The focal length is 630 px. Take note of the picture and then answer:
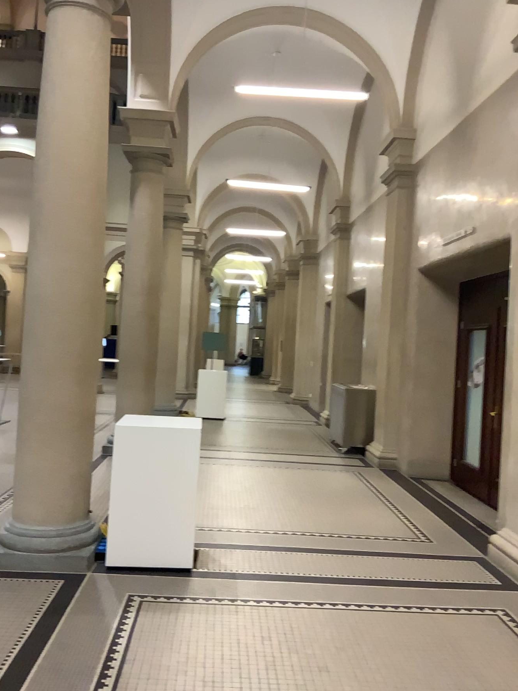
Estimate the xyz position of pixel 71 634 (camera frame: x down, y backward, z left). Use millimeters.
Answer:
(1536, -3357, 1000)

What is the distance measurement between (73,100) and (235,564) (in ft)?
11.4

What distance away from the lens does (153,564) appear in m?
4.34

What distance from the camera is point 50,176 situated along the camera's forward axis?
4.37 m

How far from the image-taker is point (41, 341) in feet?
14.2

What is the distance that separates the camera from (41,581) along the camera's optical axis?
405 cm

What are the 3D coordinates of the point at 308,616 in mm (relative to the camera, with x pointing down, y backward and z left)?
(1609, -3753, -294)

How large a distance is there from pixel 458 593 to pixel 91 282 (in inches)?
132

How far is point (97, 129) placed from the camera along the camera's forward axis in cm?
441

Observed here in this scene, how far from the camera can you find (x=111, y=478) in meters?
4.38

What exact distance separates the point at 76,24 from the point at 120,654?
4.01 metres

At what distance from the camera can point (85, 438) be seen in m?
4.56

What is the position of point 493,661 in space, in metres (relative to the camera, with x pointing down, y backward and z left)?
(1.67, -3.37, -1.24)

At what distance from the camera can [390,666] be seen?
3246 millimetres

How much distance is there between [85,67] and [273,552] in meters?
3.79

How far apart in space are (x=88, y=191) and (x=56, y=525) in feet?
7.79

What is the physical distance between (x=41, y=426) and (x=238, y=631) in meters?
1.90

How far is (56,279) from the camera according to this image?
14.3 feet
